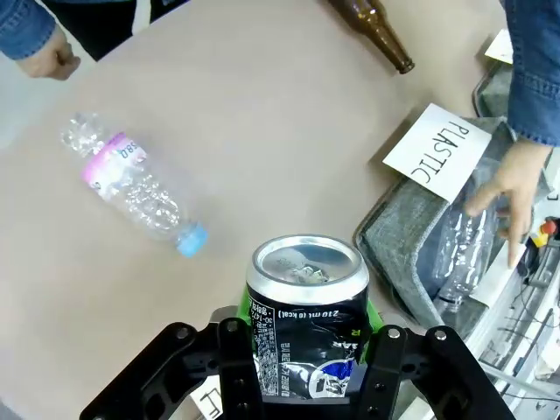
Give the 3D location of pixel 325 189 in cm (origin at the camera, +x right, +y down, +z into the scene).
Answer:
(5.1, -2.8, 35.2)

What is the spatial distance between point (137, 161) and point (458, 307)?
0.533 metres

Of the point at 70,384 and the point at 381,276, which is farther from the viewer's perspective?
the point at 381,276

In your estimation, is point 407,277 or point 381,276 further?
point 381,276

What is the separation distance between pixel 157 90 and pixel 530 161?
0.394 metres

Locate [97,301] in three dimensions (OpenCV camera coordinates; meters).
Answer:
(-0.181, 0.086, 0.271)

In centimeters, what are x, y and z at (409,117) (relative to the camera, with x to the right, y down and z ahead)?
(17.4, -12.9, 38.7)

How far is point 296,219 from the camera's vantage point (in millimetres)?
344

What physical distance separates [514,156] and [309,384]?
33.0 centimetres

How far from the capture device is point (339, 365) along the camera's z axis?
0.117 metres

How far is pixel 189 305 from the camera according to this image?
31.1 cm

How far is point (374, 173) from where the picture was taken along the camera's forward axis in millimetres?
376

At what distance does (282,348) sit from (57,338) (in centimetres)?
28.2

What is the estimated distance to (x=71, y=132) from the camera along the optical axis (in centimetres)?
23.8

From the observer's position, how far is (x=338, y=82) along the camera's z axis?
33.6 centimetres

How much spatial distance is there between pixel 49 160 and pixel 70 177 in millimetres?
27

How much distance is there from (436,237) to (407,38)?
28.8 centimetres

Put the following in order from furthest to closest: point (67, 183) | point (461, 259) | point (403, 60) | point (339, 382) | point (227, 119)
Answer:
point (461, 259)
point (403, 60)
point (227, 119)
point (67, 183)
point (339, 382)

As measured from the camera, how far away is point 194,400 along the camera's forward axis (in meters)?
0.302

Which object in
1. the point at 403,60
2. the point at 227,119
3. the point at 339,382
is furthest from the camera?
the point at 403,60

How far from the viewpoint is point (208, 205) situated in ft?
0.994

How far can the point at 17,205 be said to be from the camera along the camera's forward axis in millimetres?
225

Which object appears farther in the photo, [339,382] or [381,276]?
[381,276]
